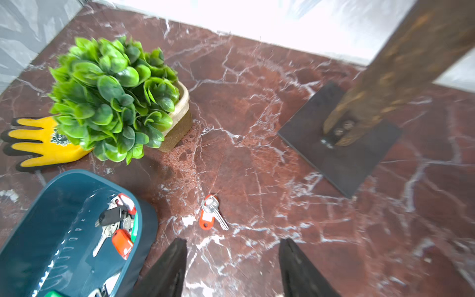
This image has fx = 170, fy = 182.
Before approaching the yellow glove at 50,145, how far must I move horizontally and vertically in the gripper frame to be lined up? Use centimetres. Move the gripper 33 centimetres left and 4 centimetres down.
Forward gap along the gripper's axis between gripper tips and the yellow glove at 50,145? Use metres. 0.21 metres ahead.
